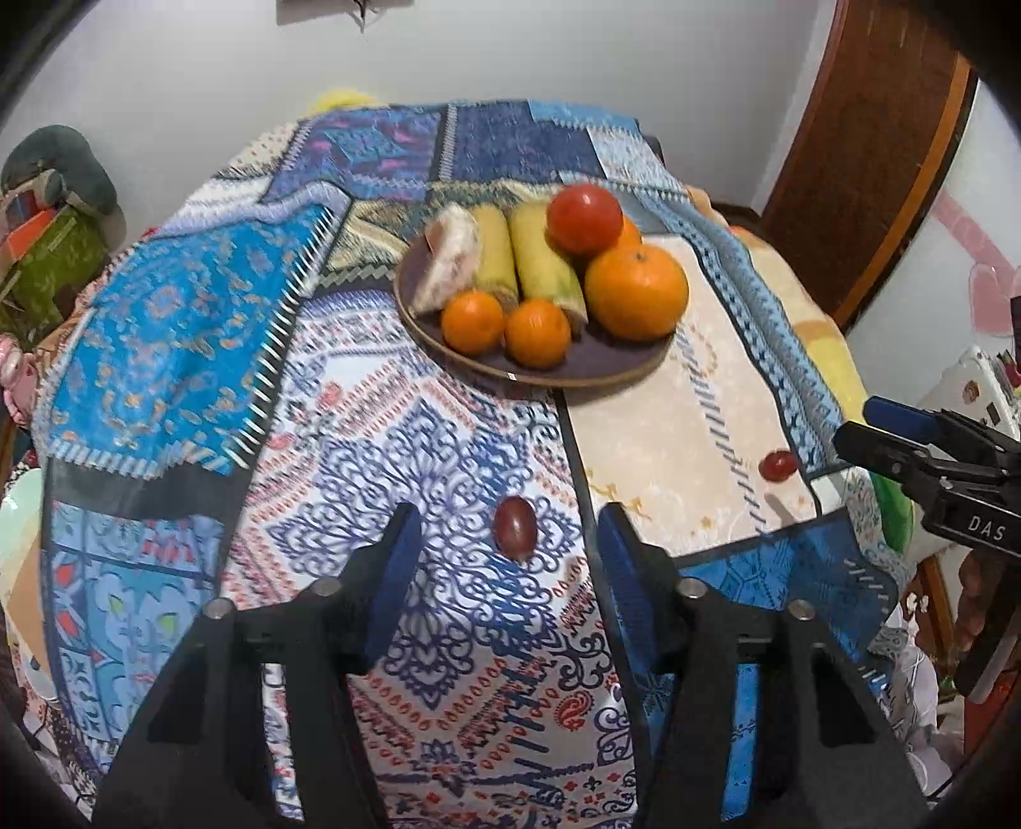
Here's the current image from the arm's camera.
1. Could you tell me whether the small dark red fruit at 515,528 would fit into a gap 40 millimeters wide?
yes
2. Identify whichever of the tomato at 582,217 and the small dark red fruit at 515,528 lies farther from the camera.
tomato
